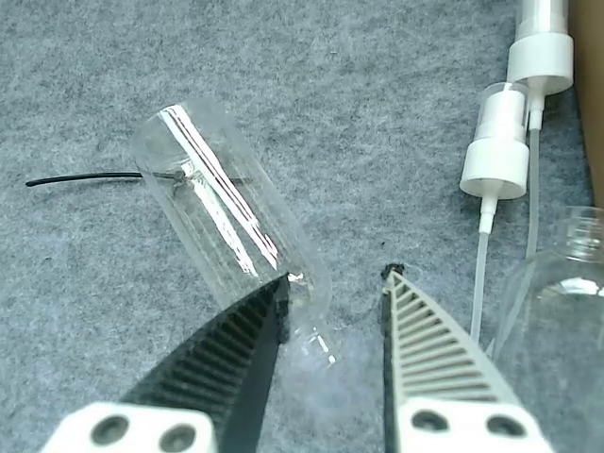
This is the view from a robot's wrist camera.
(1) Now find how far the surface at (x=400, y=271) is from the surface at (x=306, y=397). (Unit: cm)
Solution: It comes to 6.3cm.
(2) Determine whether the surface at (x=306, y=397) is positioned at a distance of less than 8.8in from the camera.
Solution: Yep.
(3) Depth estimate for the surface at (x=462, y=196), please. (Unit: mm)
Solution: Its depth is about 172mm.
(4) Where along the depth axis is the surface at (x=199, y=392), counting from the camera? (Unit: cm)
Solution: Somewhere near 8.8cm.
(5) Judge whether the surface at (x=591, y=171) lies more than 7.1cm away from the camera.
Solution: Yep.
